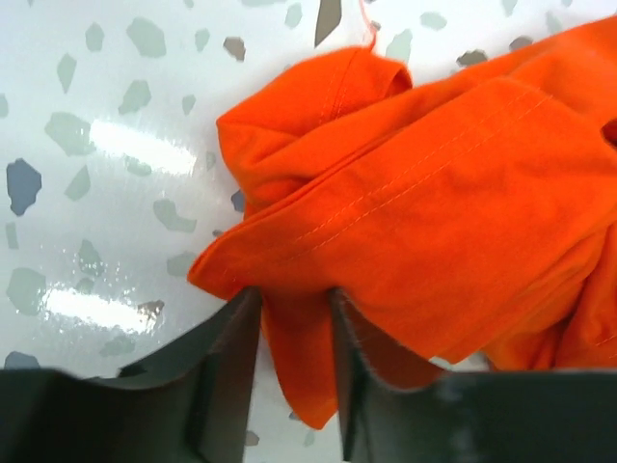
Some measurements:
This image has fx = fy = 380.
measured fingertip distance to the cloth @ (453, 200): 72 mm
